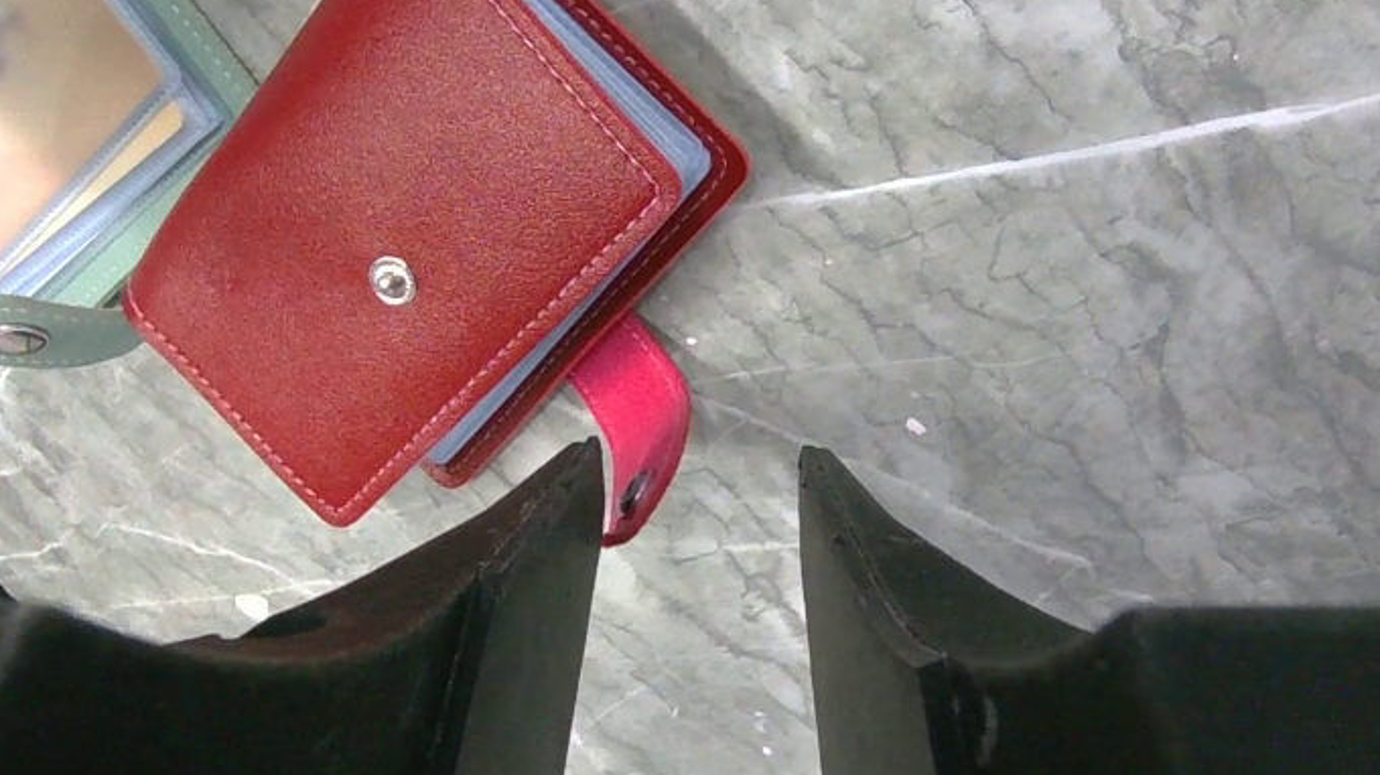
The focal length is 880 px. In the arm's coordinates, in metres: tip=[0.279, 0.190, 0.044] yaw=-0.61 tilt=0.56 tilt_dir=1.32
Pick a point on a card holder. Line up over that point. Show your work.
Card holder: at (412, 278)
Spot straight below the gripper: (739, 387)
Error right in the picture ≈ -0.052 m
Error up in the picture ≈ 0.029 m
Picture right, in the arm's axes = (cos(yaw), sin(yaw)) = (cos(-0.61), sin(-0.61)) = (0.820, -0.573)
Picture up, in the arm's axes = (-sin(yaw), cos(yaw)) = (0.573, 0.820)
Move = error right * picture right + error up * picture up = -0.052 * (0.820, -0.573) + 0.029 * (0.573, 0.820) = (-0.026, 0.054) m
Target = tip + move = (0.279, 0.190) + (-0.026, 0.054) = (0.253, 0.244) m
Length of the move = sqrt((-0.026)^2 + 0.054^2) = 0.060 m
Lined up already (within 0.02 m)? 0.060 >= 0.02, so no
